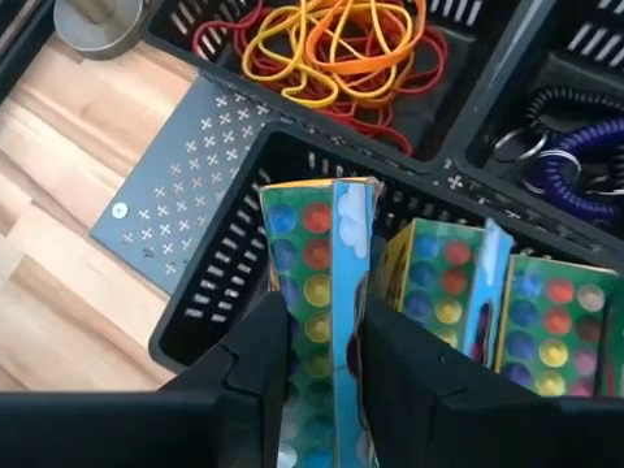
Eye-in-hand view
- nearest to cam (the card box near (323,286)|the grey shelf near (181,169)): The card box.
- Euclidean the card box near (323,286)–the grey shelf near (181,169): 175 millimetres.
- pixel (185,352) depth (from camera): 173 millimetres.
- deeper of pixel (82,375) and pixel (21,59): Pixel (21,59).
